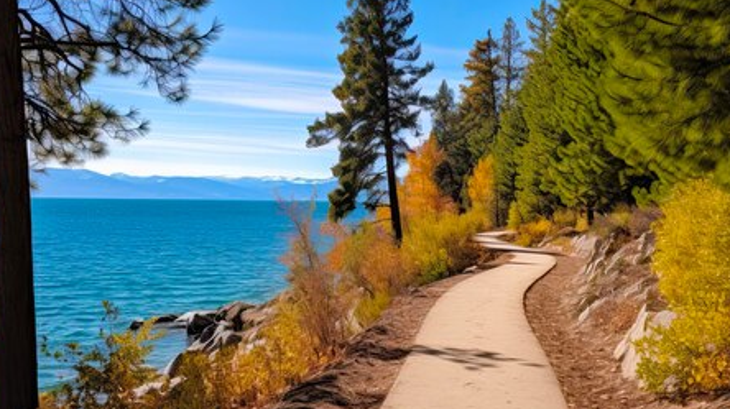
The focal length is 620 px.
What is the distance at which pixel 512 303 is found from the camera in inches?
536

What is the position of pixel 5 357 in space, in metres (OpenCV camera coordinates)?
(-3.49, 1.48, 6.03)

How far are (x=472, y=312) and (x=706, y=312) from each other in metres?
6.23

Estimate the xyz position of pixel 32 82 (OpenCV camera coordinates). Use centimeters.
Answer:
(-417, -153, 773)

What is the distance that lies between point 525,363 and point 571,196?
18.7 m

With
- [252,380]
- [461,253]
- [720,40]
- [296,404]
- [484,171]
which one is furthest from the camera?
[484,171]

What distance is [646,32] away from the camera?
20.8ft

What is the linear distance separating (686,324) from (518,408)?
188 centimetres

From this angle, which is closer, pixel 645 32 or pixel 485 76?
pixel 645 32

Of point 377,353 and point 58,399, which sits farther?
point 377,353

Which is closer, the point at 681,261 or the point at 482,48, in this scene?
the point at 681,261

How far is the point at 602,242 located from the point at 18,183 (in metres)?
14.9

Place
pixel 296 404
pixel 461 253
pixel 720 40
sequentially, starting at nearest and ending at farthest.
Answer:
1. pixel 720 40
2. pixel 296 404
3. pixel 461 253

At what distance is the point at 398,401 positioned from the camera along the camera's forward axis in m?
6.85

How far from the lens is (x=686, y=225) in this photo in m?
7.39

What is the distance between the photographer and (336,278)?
1234 centimetres

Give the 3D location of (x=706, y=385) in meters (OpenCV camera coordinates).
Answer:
(3.19, 1.69, 5.84)

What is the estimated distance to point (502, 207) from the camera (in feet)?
185

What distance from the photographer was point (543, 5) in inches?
1475

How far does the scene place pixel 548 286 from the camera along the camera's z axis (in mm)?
16657

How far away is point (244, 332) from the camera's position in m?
21.9

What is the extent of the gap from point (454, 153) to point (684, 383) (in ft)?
187

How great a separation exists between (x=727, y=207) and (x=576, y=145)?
16.0 metres
